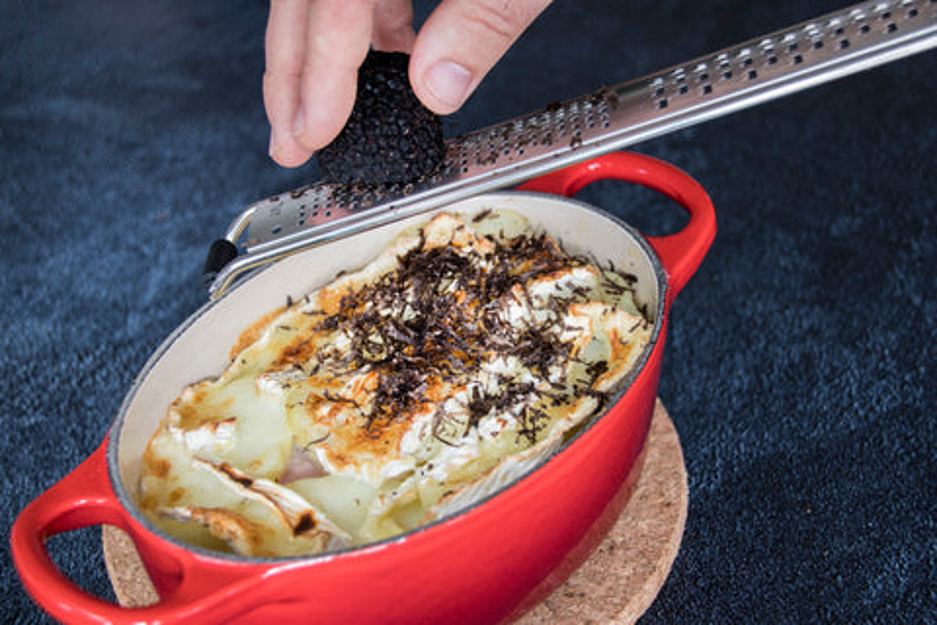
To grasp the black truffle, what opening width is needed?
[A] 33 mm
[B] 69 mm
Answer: [A] 33 mm
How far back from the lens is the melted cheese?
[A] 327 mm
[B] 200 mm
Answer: [A] 327 mm
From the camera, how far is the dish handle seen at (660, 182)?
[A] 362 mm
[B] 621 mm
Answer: [A] 362 mm
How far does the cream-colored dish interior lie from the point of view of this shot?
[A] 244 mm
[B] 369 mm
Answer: [B] 369 mm
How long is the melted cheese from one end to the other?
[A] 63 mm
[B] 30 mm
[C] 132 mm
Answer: [C] 132 mm
